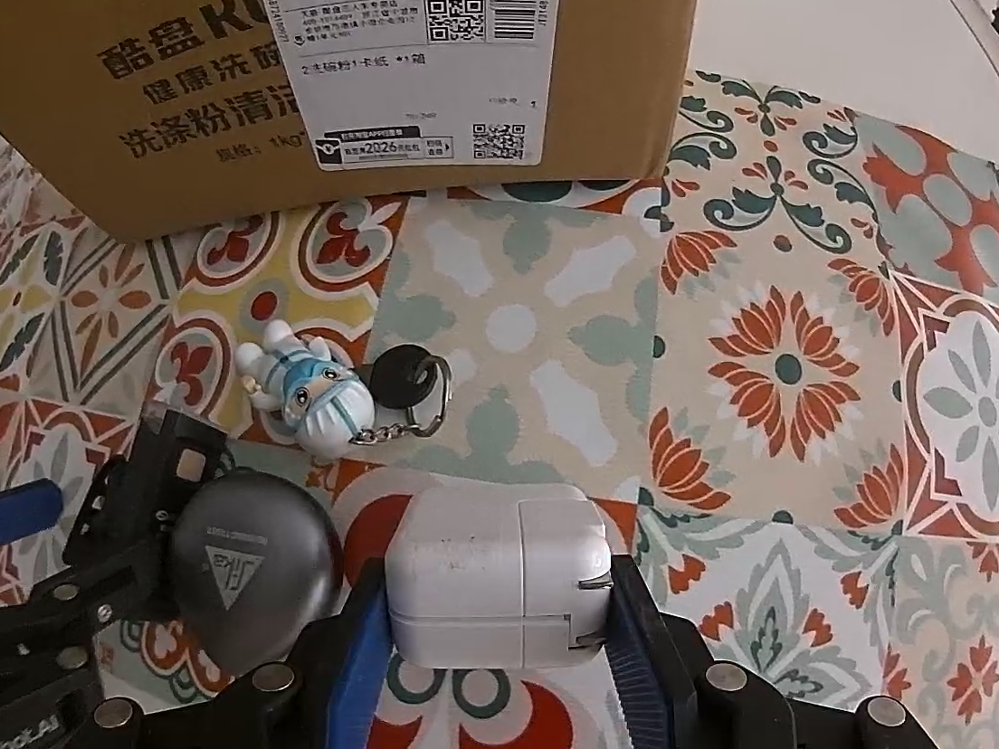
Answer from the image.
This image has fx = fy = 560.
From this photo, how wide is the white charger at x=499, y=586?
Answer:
4.3 cm
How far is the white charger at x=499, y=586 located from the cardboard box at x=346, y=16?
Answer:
14.0 cm
